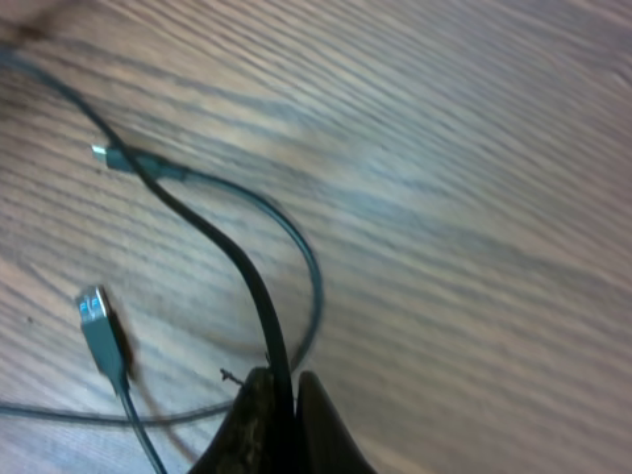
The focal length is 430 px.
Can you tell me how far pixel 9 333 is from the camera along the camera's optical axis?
192mm

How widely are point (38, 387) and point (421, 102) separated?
0.22m

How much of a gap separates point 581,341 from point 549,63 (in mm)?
128

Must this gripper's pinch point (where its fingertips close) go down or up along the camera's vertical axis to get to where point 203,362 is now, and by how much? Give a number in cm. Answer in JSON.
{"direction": "down", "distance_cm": 2.4}

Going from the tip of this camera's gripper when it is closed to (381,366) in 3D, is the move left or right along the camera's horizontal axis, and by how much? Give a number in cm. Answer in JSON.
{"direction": "right", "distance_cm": 3.5}

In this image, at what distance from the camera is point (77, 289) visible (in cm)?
19.2

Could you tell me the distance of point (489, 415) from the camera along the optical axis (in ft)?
0.67

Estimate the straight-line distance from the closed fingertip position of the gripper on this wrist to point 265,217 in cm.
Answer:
10.8

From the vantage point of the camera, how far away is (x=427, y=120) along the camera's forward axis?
19.2cm

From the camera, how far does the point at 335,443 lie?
0.205 feet

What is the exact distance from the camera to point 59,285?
0.19 meters

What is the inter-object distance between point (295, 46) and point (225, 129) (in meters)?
0.05

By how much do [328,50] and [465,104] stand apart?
0.214ft

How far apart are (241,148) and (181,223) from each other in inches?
1.72

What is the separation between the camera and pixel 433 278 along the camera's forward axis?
0.20 metres

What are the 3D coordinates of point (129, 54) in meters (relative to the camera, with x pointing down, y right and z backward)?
(-0.081, -0.083, -0.184)

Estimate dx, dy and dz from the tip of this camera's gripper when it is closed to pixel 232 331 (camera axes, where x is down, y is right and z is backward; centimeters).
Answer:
(0.9, -3.4, -10.2)

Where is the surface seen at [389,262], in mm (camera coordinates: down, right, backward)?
(12, 33, -197)

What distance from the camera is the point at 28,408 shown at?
0.642 feet

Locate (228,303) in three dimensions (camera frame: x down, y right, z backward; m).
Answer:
(0.031, -0.041, -0.195)

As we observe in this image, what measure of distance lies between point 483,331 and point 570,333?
41 mm

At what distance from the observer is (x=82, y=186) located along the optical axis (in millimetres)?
188
